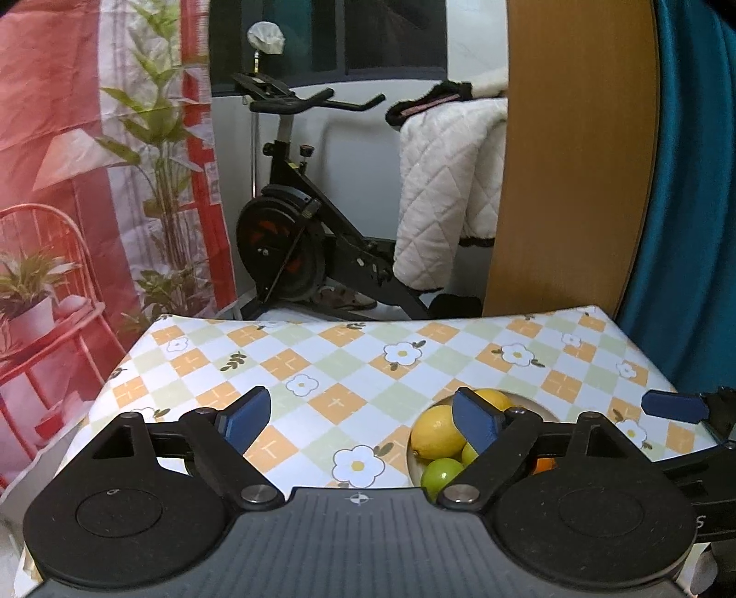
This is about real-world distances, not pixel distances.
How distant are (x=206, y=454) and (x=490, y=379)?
0.443 metres

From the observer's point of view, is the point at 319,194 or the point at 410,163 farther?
the point at 319,194

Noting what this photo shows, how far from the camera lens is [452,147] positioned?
0.732m

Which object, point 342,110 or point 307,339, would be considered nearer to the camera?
point 307,339

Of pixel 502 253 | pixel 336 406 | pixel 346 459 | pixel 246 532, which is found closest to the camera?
pixel 246 532

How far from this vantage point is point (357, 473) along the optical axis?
339 mm

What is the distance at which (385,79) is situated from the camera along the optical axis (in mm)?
1116

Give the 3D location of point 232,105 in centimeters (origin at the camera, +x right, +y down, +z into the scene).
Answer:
(-57.5, -93.4, 127.9)

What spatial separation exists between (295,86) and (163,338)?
1354 millimetres

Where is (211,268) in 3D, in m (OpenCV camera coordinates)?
(-0.501, -0.146, 1.088)

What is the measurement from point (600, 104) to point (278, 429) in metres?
0.755

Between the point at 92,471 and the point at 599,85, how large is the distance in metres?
0.763

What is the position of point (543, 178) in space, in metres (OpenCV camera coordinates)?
(0.355, -0.256, 0.561)

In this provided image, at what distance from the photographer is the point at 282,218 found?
1.269 meters

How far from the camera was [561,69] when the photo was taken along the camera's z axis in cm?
43.2

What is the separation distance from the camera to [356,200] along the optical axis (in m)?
1.446

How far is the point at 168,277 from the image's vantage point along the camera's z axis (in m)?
0.942

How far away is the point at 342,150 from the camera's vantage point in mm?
1355

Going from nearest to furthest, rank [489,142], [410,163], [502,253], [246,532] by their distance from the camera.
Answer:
[246,532]
[502,253]
[489,142]
[410,163]

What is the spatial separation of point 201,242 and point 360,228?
2.364 ft

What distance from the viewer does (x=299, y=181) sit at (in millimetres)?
1184

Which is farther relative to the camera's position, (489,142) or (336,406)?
(489,142)

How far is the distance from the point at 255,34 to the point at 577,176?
1.528m
